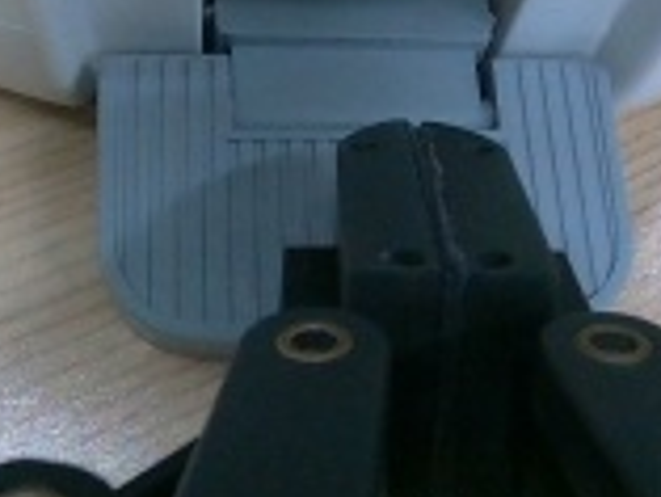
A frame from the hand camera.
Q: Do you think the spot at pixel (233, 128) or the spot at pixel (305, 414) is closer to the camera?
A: spot at pixel (305, 414)
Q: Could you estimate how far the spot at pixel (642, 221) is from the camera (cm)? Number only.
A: 13.3
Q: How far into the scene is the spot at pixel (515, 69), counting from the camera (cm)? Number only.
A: 12.4
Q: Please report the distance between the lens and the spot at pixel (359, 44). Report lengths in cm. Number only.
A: 12.3
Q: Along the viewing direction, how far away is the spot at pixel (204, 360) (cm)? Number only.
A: 11.7
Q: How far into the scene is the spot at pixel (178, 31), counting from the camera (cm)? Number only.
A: 11.7
